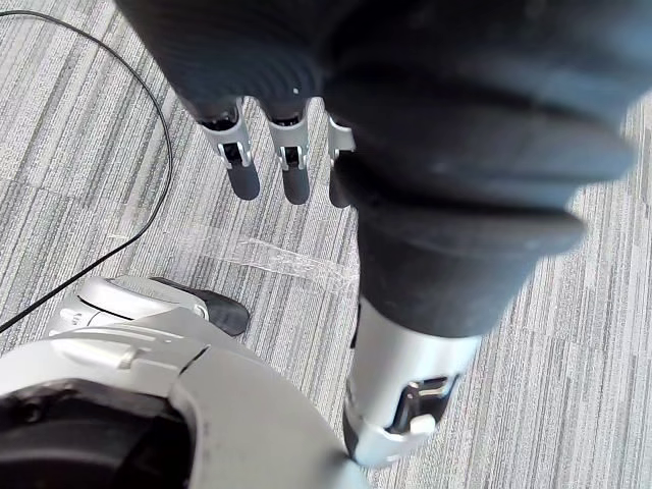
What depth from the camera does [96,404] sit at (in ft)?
0.38

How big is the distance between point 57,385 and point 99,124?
1.922 ft

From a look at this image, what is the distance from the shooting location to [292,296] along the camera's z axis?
1.979 feet

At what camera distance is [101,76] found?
54.5 centimetres

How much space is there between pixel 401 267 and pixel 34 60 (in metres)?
0.77

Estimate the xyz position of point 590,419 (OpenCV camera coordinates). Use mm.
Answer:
(668, 437, 810)

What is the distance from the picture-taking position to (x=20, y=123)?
1.657ft

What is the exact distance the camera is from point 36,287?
49.6 centimetres

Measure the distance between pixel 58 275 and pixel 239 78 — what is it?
2.037ft

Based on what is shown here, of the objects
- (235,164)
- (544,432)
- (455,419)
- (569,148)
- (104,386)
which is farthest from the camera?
(544,432)

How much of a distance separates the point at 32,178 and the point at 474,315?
0.70 meters

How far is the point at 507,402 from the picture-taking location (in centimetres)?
73.0

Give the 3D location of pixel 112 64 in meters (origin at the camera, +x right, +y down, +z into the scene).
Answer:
(-0.399, -0.336, 0.551)

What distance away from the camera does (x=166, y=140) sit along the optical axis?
22.21 inches

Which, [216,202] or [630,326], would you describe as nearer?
[216,202]

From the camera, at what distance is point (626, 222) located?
0.91m

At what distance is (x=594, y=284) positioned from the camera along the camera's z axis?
0.85m

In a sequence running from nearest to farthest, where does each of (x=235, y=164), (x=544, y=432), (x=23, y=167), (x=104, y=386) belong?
(x=104, y=386) → (x=235, y=164) → (x=23, y=167) → (x=544, y=432)

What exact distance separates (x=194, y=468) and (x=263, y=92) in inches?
4.37

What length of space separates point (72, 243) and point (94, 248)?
3.2 cm

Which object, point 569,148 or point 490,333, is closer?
point 569,148

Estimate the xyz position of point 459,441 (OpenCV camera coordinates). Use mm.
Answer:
(273, 415, 683)

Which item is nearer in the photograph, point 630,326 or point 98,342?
point 98,342
